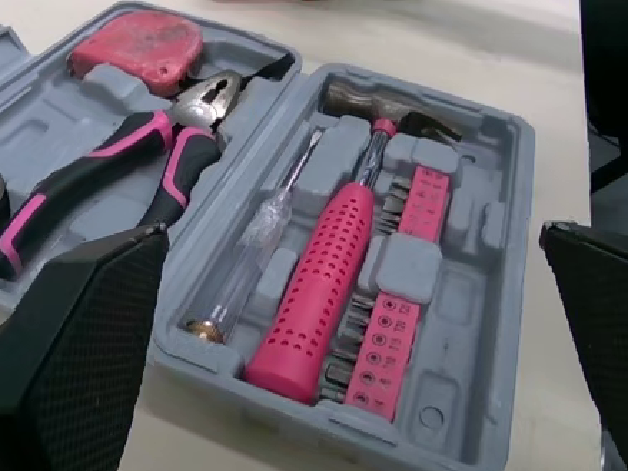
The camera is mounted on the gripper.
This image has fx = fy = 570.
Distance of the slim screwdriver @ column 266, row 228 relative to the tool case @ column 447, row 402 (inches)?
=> 3.7 inches.
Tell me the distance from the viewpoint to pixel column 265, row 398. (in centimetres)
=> 17.5 centimetres.
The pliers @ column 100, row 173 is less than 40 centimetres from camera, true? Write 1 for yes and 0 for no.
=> 1
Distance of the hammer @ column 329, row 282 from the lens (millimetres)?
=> 209 millimetres.
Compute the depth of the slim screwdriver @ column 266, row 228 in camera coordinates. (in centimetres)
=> 22.6 centimetres.
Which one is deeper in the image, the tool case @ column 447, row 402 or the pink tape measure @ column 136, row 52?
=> The pink tape measure.
